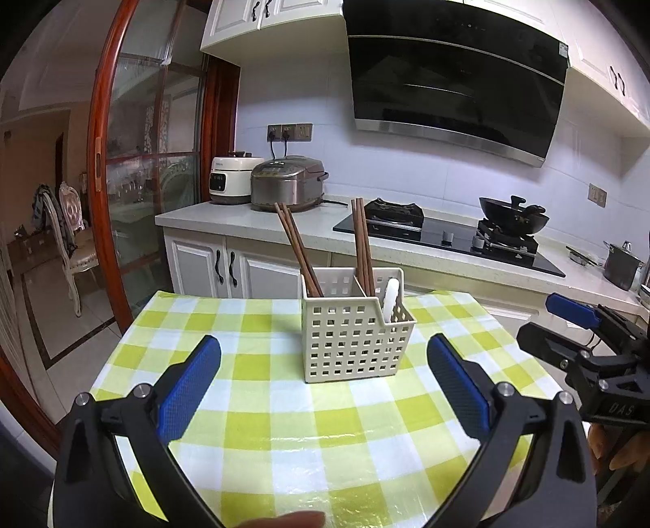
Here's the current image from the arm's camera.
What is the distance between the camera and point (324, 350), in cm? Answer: Around 30.6 cm.
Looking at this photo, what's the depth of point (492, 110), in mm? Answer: Around 682 mm.
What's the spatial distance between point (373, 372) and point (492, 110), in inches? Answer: Around 41.1 in.
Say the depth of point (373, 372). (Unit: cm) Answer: Around 33.9 cm.
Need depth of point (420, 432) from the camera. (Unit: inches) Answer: Around 10.0 in.
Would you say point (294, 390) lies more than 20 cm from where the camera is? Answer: Yes.
